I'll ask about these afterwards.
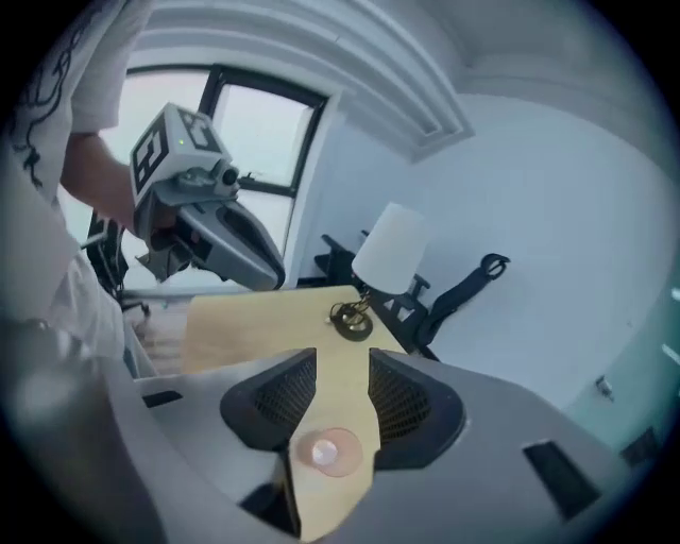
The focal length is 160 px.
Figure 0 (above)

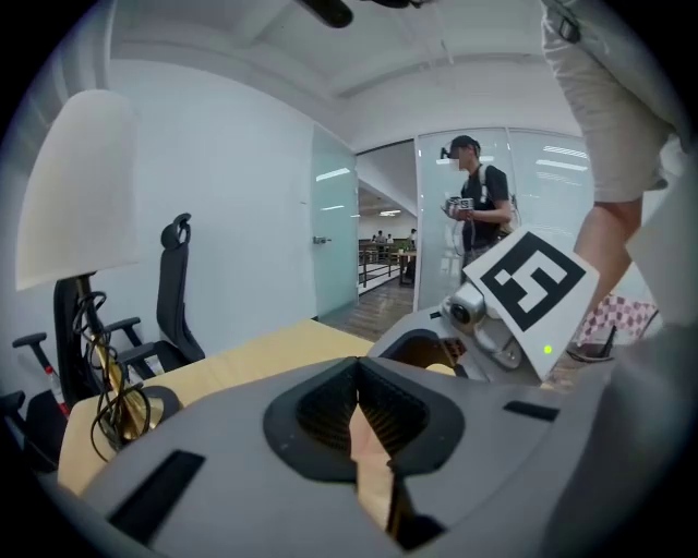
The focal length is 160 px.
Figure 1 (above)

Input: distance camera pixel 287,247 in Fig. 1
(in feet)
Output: 4.9 feet
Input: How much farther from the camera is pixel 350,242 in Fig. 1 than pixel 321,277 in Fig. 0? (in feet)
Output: 1.3 feet
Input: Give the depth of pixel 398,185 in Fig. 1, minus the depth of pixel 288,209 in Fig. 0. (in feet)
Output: 5.4 feet
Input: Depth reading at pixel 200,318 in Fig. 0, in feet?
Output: 1.1 feet
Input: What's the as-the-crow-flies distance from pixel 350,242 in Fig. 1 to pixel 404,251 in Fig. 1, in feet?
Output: 6.3 feet
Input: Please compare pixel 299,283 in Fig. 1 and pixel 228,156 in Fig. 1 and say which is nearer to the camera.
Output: pixel 228,156 in Fig. 1
